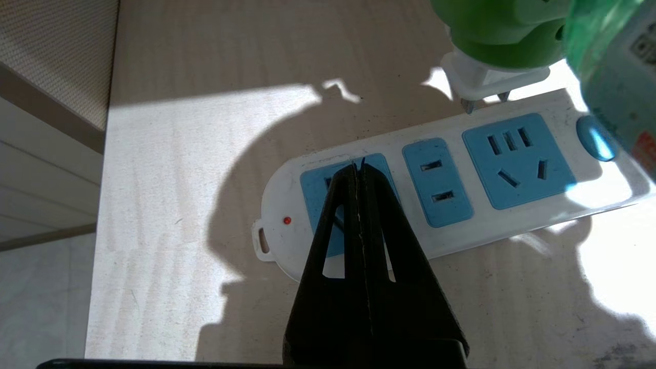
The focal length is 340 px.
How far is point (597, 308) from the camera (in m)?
0.14
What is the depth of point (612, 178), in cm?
13.8
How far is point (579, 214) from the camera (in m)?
0.14
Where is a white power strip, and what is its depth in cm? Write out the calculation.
Pixel: (613, 185)
Edge pixels: (430, 122), (463, 250)
Size in pixels = √((463 − 430)² + (250 − 122)²) = 132 px
Actual size ≈ 5.7 cm
Depth = focal length × actual size / size in pixels = 340 × 5.7 / 132 = 14.7 cm
